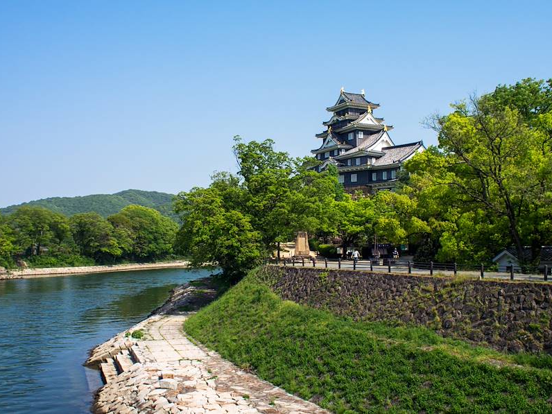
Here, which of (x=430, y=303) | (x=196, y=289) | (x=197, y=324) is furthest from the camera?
(x=196, y=289)

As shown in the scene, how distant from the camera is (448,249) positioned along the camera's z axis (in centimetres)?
2634

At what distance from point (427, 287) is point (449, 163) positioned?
11533mm

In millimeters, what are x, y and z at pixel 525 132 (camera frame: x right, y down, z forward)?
(12617, -3790, 25132)

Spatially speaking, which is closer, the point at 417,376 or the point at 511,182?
the point at 417,376

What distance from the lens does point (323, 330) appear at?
21.4 metres

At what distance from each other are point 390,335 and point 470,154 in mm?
12430

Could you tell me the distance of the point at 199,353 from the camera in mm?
24016

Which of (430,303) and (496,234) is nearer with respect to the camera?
(430,303)

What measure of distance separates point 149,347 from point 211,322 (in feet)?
15.0

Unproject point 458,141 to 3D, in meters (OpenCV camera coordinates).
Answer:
(9.84, -3.51, 26.73)

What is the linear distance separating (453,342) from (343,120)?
2541 inches

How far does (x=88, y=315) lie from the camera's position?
40498 millimetres

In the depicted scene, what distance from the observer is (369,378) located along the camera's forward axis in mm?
16873

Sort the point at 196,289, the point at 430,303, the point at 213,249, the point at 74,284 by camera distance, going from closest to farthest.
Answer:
the point at 430,303, the point at 213,249, the point at 196,289, the point at 74,284

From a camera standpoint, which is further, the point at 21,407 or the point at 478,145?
the point at 478,145

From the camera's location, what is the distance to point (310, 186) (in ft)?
130

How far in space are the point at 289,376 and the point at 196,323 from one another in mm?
11734

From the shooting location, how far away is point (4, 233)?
3125 inches

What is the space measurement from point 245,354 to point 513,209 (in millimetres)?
15072

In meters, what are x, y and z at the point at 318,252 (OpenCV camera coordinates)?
(4.57, 4.90, 53.08)

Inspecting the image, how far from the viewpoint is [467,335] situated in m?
17.5

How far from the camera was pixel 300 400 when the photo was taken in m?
17.2
